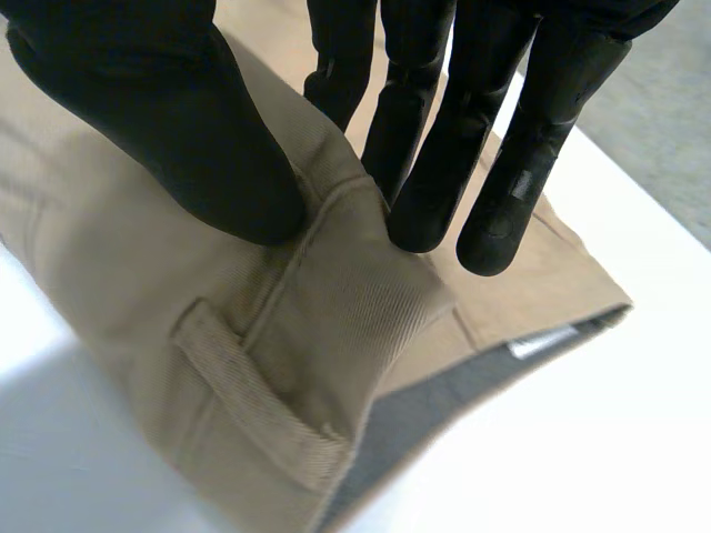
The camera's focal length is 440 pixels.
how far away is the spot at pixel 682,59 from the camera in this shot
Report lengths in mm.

548

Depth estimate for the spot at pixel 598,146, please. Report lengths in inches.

25

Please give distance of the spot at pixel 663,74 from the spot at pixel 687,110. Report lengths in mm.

56

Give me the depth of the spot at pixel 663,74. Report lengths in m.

0.56

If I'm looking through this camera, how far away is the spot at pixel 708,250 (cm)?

61

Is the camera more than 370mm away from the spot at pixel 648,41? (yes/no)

Yes.

